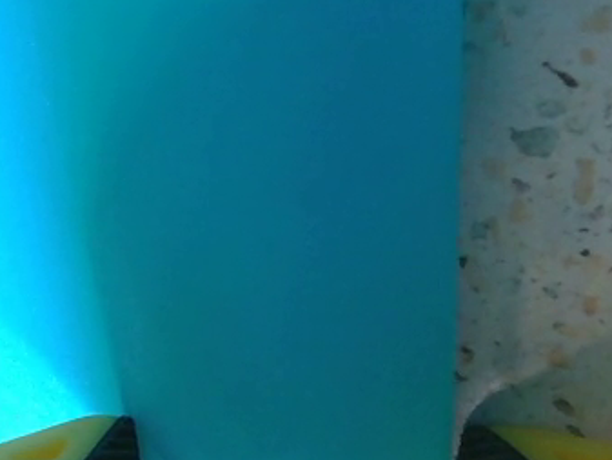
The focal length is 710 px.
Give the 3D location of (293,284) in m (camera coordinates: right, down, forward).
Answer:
(-0.001, 0.006, 0.083)

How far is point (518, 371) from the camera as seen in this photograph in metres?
0.086

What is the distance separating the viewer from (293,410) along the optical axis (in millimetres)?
91

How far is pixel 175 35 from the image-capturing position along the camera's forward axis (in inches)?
2.95

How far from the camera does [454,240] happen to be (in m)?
0.080

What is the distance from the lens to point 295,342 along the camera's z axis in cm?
8.6

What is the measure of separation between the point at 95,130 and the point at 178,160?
0.011m

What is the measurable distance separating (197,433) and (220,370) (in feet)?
0.037

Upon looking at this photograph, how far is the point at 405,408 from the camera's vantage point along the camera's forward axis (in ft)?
0.288

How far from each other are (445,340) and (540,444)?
1.5 centimetres

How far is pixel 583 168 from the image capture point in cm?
7.3

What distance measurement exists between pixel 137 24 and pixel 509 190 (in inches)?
1.73

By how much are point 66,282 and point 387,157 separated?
4.7 cm

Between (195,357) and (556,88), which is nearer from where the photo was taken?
(556,88)

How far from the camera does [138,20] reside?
0.248ft

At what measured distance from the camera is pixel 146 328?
0.092 meters

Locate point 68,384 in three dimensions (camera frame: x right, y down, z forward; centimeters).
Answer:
(-3.4, 2.2, 10.1)

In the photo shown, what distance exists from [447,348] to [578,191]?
0.024 meters

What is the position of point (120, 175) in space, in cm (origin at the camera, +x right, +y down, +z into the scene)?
(-2.2, -0.7, 8.5)
